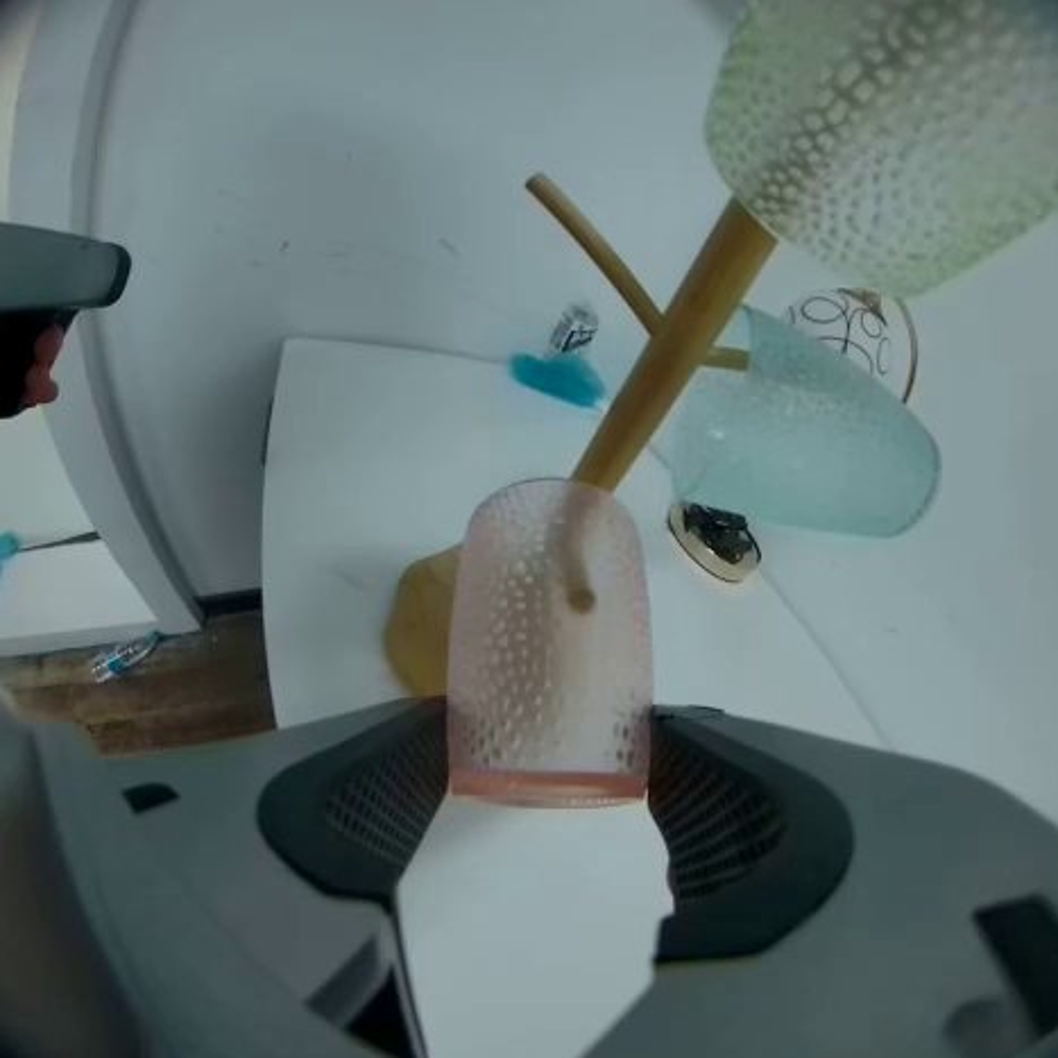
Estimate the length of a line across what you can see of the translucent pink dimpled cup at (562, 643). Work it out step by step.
Real size ≈ 5.6 cm
Endpoints: (451, 643), (649, 643)
Size in pixels = 649 - 451 = 198 px
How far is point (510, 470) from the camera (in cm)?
39.7
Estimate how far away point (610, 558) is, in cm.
9.9
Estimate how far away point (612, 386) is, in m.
0.646
